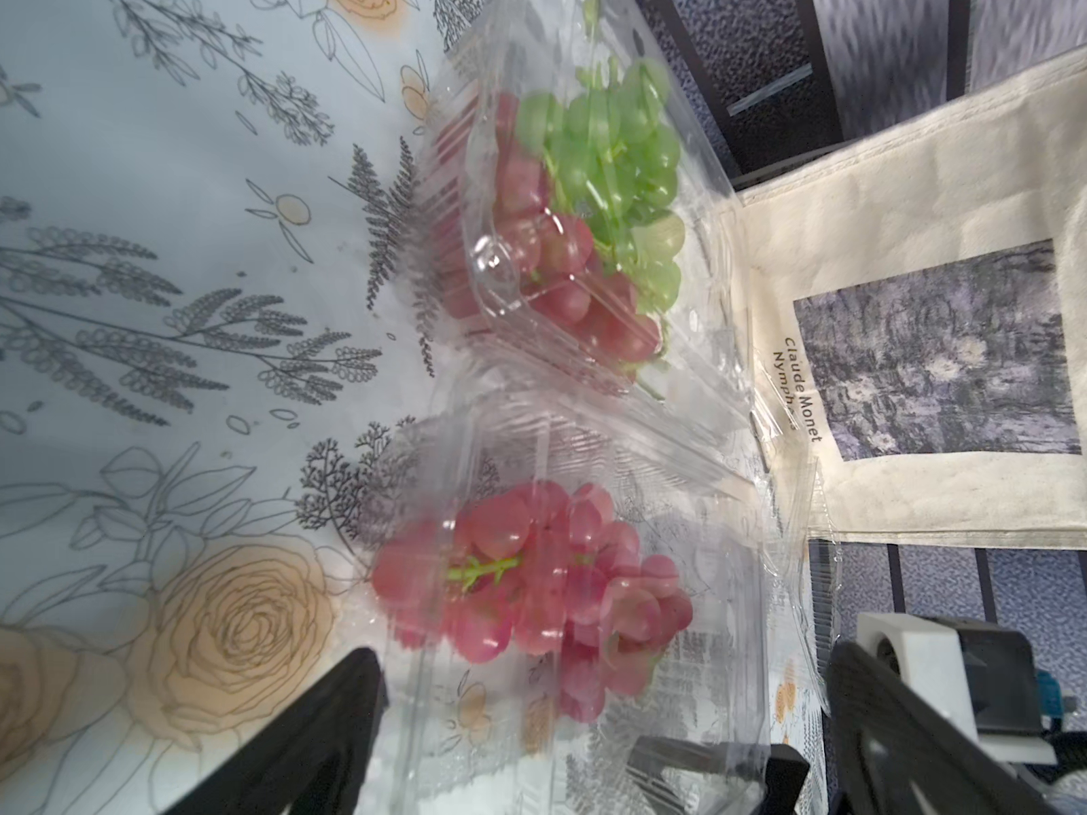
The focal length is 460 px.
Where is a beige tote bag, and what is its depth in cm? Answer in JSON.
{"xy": [974, 303], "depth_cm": 31.6}
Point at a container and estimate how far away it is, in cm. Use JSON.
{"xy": [503, 731], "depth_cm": 16.8}
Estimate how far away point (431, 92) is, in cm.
17.3
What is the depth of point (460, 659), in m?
0.155
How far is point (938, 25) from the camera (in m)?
0.345
